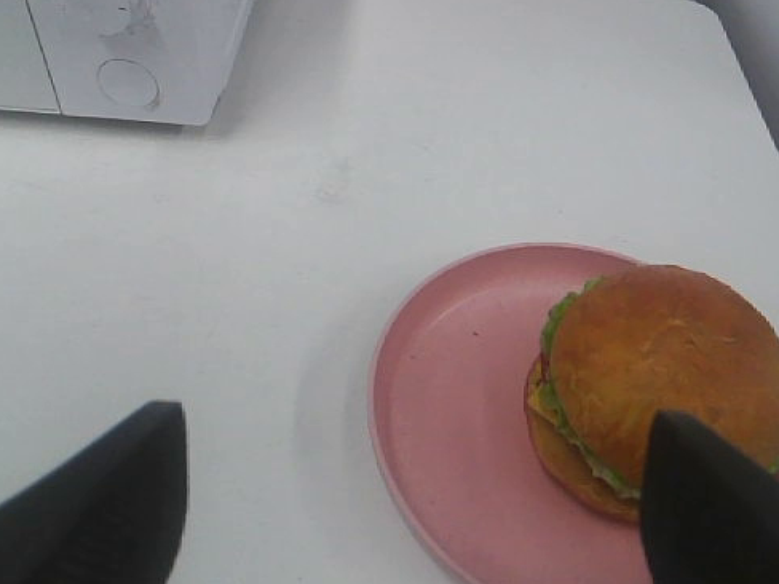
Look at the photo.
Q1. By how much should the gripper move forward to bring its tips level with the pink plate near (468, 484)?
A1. Around 8.0 inches.

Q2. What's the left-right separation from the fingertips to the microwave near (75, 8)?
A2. Left by 7.2 inches.

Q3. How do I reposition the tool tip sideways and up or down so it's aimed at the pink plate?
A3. Right by 0.9 inches and down by 6.2 inches.

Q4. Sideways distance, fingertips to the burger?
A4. Right by 3.7 inches.

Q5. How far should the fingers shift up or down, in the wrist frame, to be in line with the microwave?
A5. Up by 1.6 inches.

